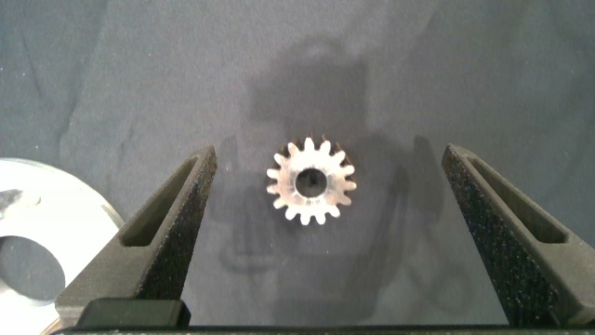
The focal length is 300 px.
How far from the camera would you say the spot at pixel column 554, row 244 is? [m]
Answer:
It's roughly 0.076 m from the lens.
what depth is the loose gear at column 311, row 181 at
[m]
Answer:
It's about 0.167 m away.
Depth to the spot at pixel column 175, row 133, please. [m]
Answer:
The camera is 0.165 m from the spot at pixel column 175, row 133.
